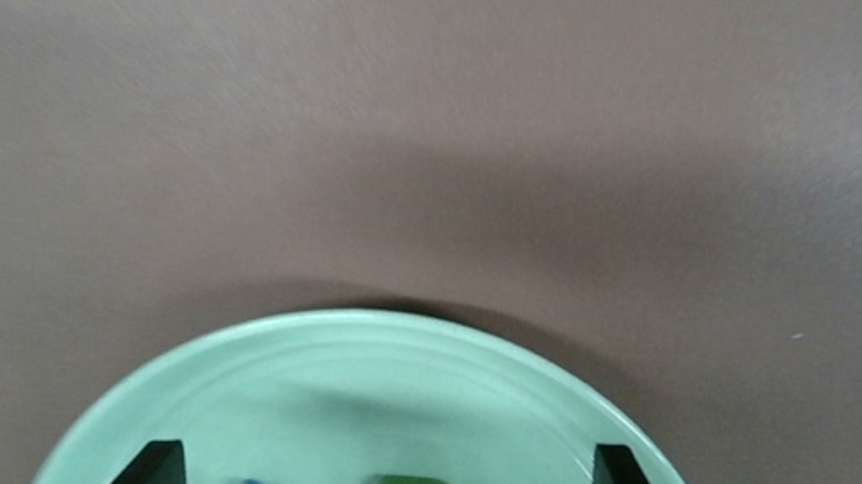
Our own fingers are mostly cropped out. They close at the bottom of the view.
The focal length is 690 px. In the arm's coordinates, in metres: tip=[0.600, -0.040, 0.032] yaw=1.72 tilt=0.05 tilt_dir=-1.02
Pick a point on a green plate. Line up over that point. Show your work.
Green plate: at (357, 393)
Spot straight below the gripper: (401, 425)
Gap right in the picture ≈ -0.012 m
Gap up in the picture ≈ 0.009 m
Picture right, in the arm's axes = (cos(yaw), sin(yaw)) = (cos(1.72), sin(1.72)) = (-0.149, 0.989)
Picture up, in the arm's axes = (-sin(yaw), cos(yaw)) = (-0.989, -0.149)
Move = gap right · picture right + gap up · picture up = -0.012 · (-0.149, 0.989) + 0.009 · (-0.989, -0.149) = (-0.007, -0.013) m
New position = tip + move = (0.600, -0.040) + (-0.007, -0.013) = (0.593, -0.053) m
Length of the move = √((-0.007)² + (-0.013)²) = 0.015 m
Lined up before moving (within 0.02 m)? 0.015 < 0.02, so yes
